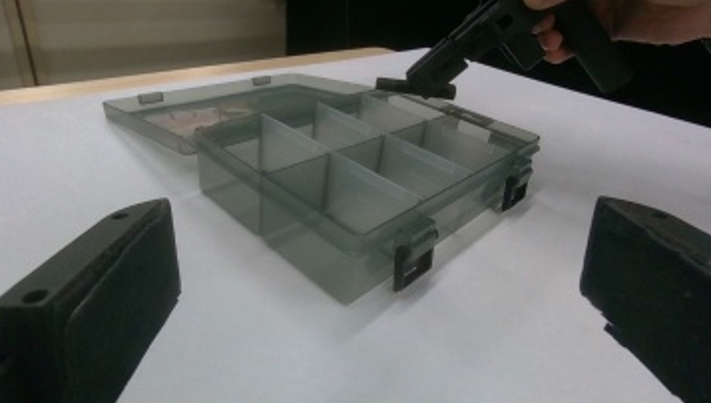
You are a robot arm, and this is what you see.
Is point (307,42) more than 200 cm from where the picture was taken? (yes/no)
No.
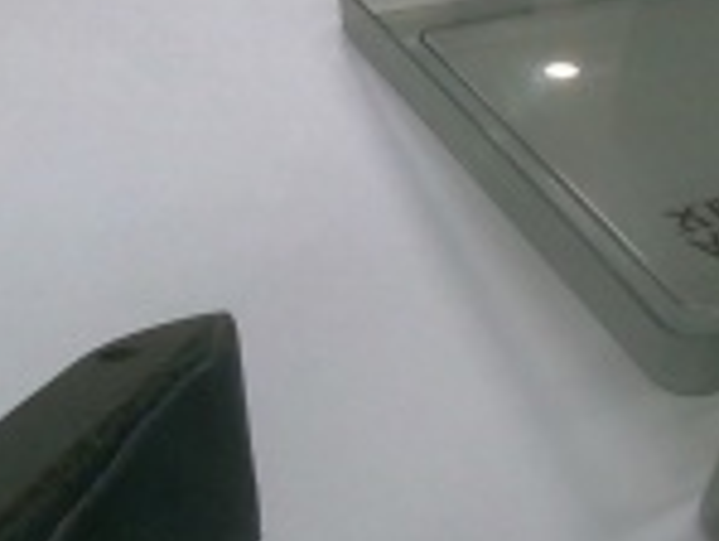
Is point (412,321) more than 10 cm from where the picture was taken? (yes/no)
Yes.
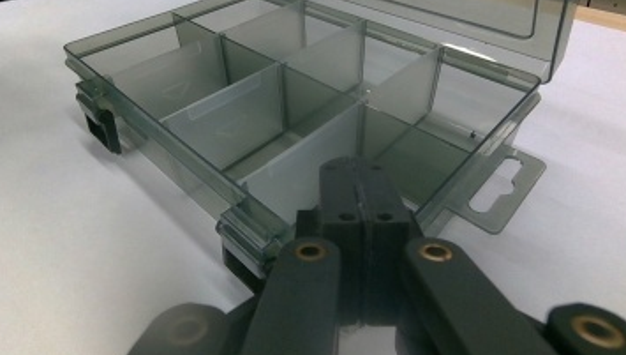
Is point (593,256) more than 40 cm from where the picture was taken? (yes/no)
No.
